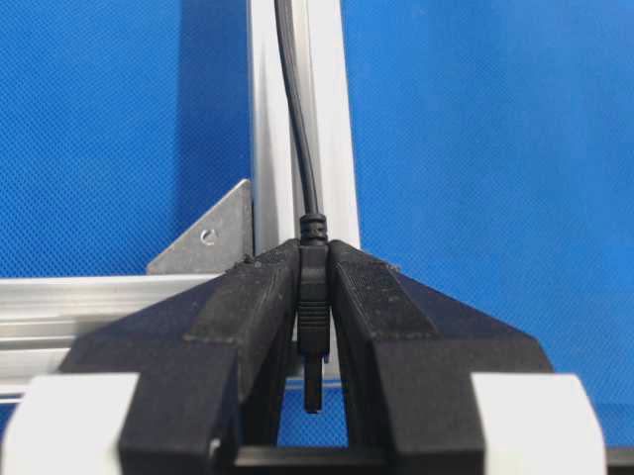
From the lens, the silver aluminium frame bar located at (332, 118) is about 7 inches away.
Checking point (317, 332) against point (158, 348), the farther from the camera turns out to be point (317, 332).
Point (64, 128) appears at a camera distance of 8 inches.
